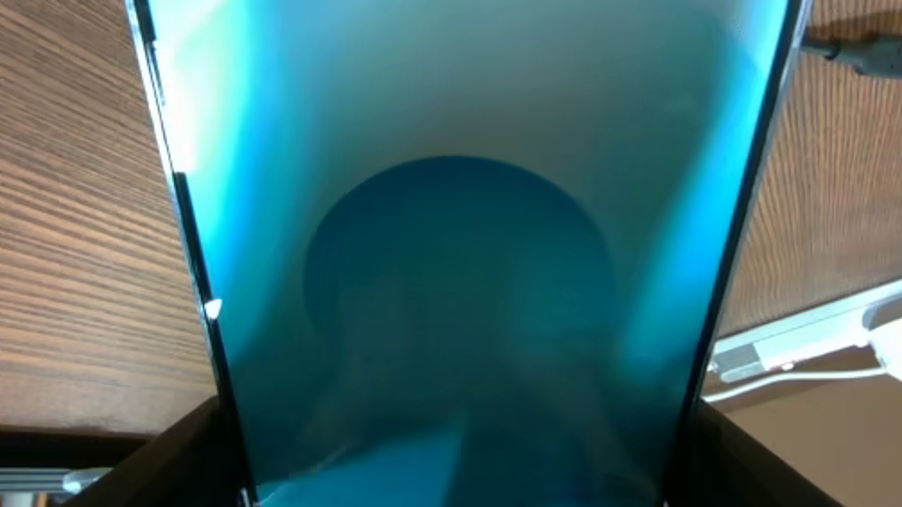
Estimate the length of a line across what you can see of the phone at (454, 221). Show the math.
Real size ≈ 6.9 cm
Endpoints: (180, 221), (743, 221)
Apparent size = 743 − 180 = 563 px
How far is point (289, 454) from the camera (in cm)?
8.6
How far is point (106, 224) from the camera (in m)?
0.173
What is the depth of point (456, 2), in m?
0.061
